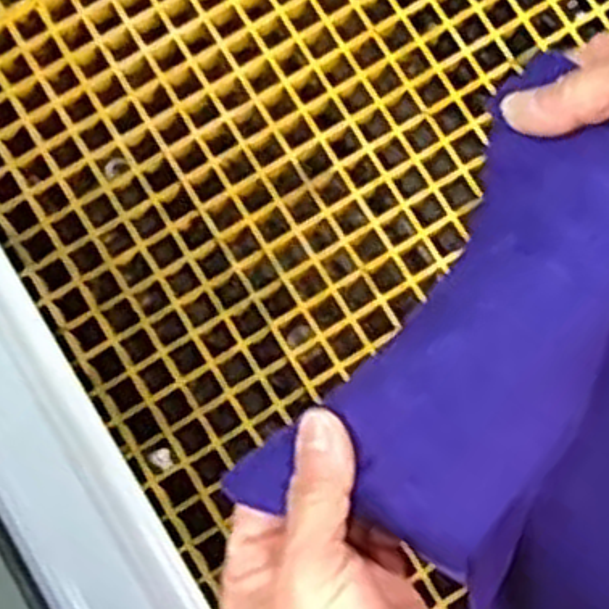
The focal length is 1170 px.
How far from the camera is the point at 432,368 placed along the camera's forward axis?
40.9 cm

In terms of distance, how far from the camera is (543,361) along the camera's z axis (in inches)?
16.55

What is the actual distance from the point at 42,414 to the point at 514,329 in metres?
0.678

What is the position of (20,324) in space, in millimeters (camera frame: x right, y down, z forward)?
(-249, 18, 1070)

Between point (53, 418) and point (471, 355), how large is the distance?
26.45 inches

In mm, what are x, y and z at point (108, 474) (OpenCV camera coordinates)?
(-165, 145, 1028)

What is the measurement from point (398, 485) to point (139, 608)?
0.600m

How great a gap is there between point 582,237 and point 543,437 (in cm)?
7.9

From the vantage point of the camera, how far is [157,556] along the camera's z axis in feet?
3.304

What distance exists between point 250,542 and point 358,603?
0.059 metres

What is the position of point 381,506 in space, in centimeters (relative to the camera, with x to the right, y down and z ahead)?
(2.8, 7.3, 42.2)

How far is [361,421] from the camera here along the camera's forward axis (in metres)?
0.411

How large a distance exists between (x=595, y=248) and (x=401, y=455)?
100mm

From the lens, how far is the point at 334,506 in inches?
15.50

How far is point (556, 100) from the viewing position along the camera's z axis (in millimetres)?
414

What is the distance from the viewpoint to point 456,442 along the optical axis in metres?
0.416

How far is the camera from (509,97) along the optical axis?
16.93 inches

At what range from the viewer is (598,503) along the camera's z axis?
1.720ft
